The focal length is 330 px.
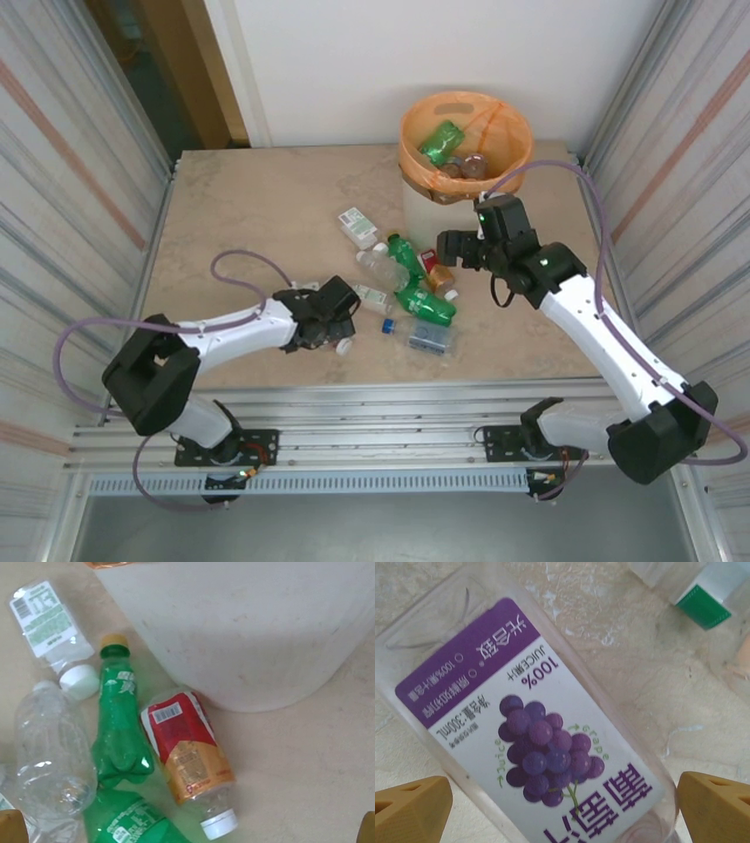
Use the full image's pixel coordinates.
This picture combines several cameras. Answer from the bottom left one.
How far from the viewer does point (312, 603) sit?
0.508 ft

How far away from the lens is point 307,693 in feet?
1.063

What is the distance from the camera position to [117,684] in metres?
0.305

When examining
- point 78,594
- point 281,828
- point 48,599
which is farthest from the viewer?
point 78,594

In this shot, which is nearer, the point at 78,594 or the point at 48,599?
the point at 48,599

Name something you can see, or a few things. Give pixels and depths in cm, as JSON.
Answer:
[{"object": "cream bin", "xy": [276, 616], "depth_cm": 16.4}, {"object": "red-labelled bottle", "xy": [187, 751], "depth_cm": 28.1}]

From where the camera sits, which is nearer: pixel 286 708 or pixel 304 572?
pixel 304 572

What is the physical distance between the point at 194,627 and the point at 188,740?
0.406 ft

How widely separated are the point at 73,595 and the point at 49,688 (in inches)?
5.99

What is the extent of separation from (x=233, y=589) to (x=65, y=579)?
372mm

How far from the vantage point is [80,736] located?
0.288m

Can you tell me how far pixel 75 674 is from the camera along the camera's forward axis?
0.346m

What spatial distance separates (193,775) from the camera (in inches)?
10.85

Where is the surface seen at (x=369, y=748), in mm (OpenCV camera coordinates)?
(173, 44, 313)

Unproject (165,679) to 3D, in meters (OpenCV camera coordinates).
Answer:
(-0.024, -0.026, 0.372)

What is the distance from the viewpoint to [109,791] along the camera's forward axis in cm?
29.6

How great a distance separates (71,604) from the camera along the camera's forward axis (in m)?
0.429

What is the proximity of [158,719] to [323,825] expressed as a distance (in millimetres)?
178
